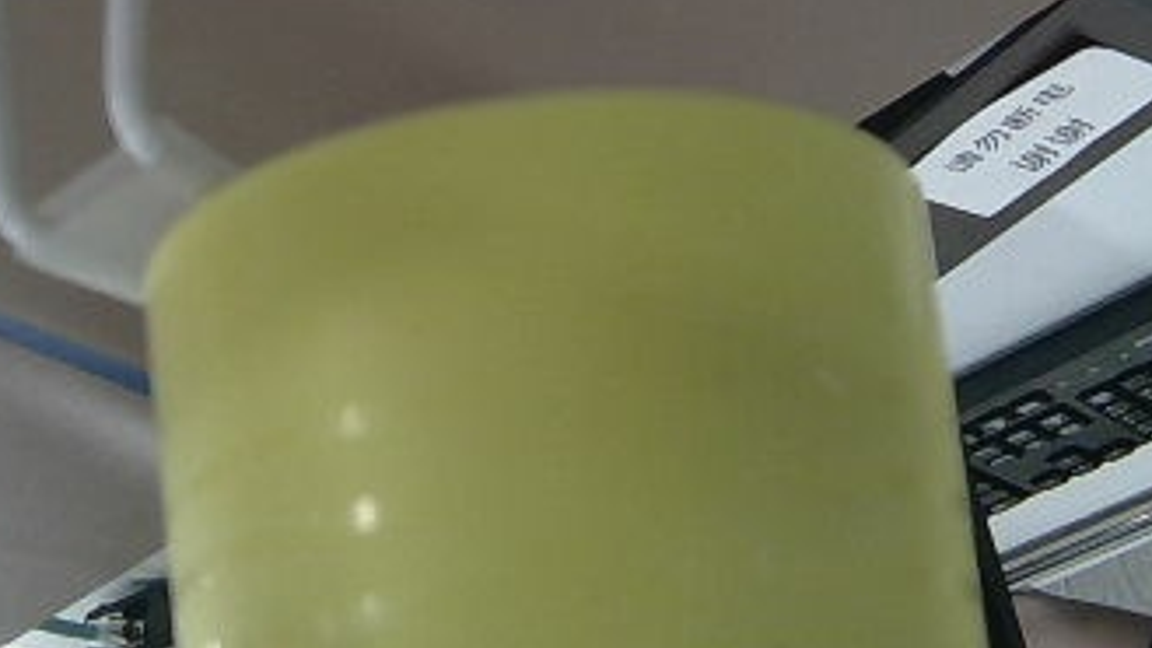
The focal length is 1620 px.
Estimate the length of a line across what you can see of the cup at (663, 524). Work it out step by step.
True span ≈ 5.8 cm
Endpoints: (173, 579), (963, 491)
Span in the image = √((963 - 173)² + (579 - 491)²) = 795 px
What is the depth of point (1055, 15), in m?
0.461
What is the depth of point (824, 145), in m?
0.116
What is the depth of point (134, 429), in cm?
49.1
